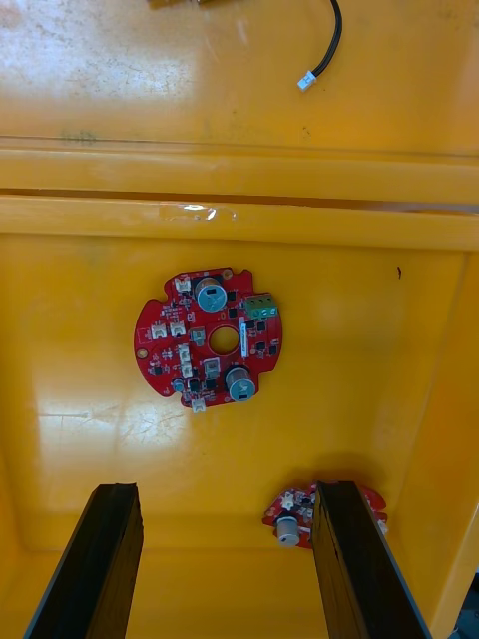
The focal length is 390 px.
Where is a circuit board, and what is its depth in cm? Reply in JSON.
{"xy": [174, 344], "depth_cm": 23.7}
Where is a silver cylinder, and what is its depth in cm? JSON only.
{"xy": [288, 533], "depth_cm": 28.9}
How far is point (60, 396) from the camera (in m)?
0.26
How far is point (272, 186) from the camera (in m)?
0.15
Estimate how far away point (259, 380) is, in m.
0.26
